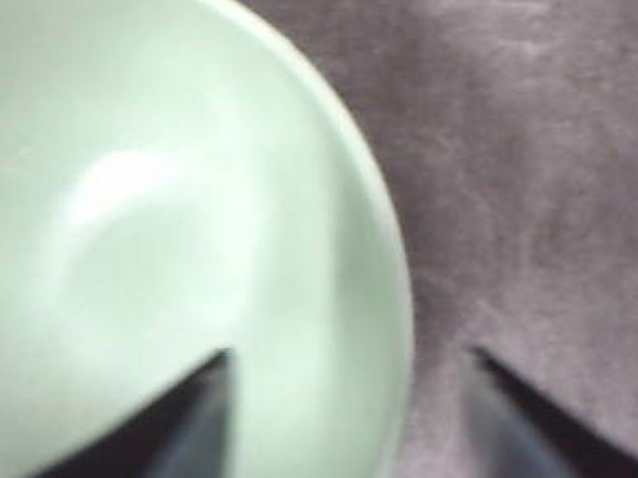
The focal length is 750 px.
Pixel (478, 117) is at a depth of 0.173 meters.
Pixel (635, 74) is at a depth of 0.165 meters.
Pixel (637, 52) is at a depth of 0.165 meters.
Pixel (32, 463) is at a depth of 0.188 meters.
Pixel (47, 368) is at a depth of 0.194 meters.
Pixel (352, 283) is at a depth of 0.157 meters.
